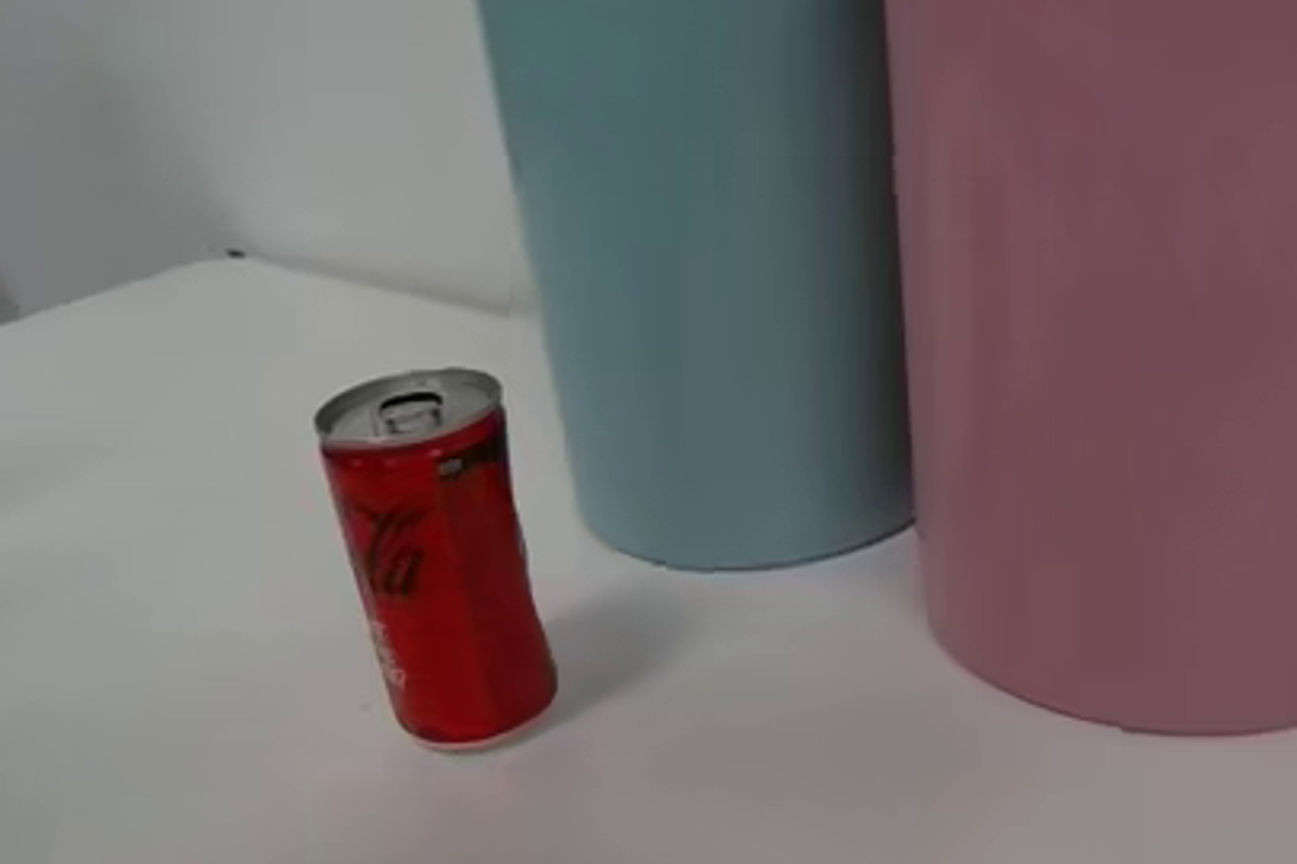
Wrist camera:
[INFO] the can at column 422, row 489 width (real): 4.7 cm
[INFO] length estimate for the can at column 422, row 489: 11.0 cm
[INFO] depth at the light blue bin: 36.9 cm
[INFO] the can at column 422, row 489 depth value: 32.8 cm
